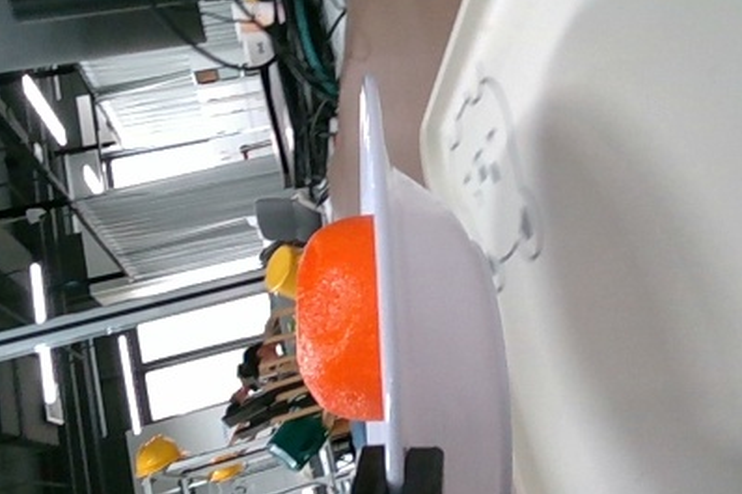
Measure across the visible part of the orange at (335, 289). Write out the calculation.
Physical size ≈ 5.8 cm
Edge pixels: (332, 221), (341, 417)
Size in the image = √((341 − 332)² + (417 − 221)²) = 196 px
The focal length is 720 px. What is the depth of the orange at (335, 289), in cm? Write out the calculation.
Distance from the camera = focal length × physical size ÷ size in the image = 720 × 5.8 ÷ 196 = 21.3 cm
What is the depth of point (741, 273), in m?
0.194
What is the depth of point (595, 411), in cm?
30.3
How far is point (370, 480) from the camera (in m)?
0.143
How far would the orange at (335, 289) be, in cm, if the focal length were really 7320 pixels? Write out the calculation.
Distance from the camera = focal length × physical size ÷ size in the image = 7320 × 5.8 ÷ 196 = 216.6 cm
